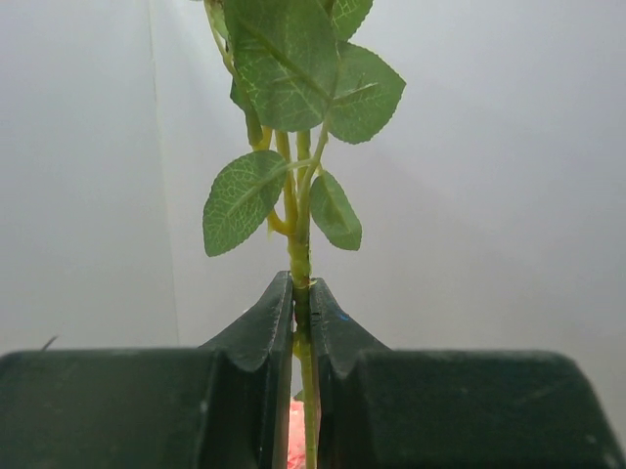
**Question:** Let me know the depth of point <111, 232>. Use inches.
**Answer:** Its depth is about 22 inches.

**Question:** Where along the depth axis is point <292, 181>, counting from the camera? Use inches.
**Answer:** Roughly 4 inches.

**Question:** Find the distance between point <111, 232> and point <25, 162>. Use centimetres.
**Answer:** It comes to 15 centimetres.

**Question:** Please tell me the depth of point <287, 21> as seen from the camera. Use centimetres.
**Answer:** Somewhere near 9 centimetres.

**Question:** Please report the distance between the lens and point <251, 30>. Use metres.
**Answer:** Close to 0.09 metres.

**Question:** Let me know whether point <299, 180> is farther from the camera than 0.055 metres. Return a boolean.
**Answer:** True

